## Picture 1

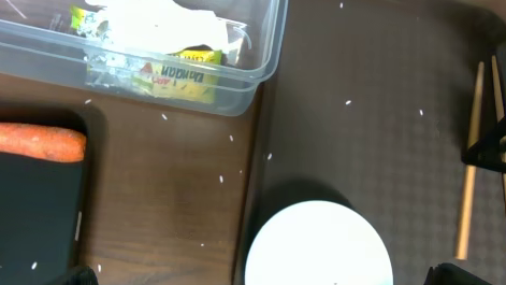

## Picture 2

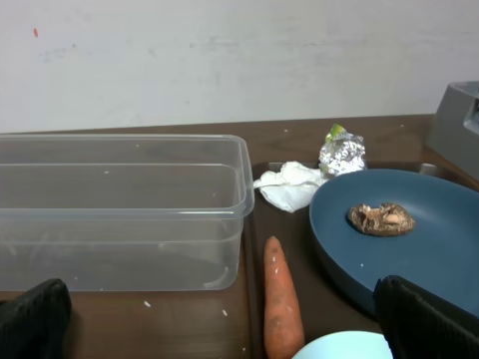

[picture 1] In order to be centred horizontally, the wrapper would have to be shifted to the right.
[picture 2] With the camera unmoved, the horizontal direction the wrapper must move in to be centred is left.
